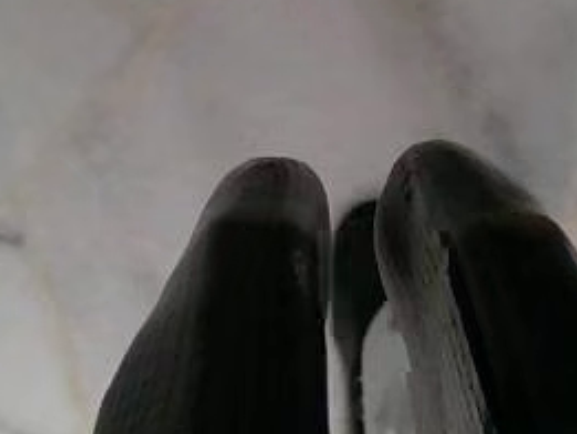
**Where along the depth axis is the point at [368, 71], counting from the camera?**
0.661 meters

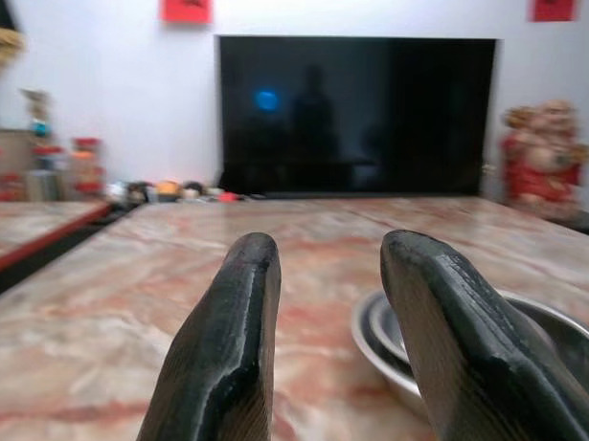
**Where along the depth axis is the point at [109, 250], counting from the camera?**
0.605 meters

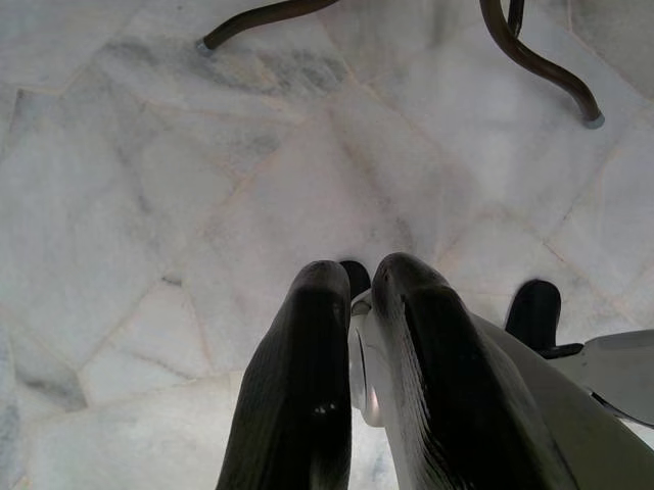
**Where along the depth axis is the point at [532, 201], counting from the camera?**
0.663 meters

